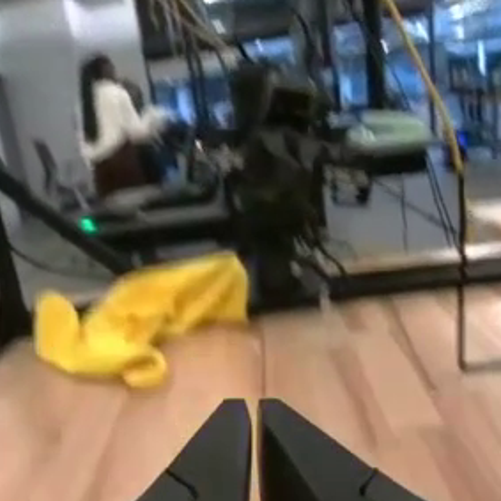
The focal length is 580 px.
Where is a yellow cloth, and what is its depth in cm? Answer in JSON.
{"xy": [170, 298], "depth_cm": 70.4}
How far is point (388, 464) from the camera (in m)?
0.409
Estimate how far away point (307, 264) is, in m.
0.752
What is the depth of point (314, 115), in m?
0.561
